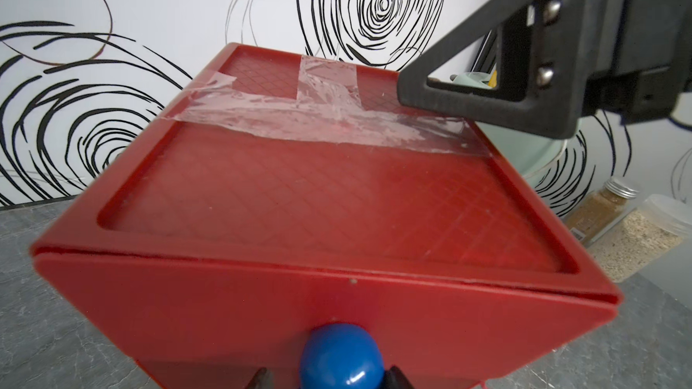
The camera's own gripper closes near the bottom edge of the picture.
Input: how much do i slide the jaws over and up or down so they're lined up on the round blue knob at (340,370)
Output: You'd go 0.4 centimeters right and 1.4 centimeters up.
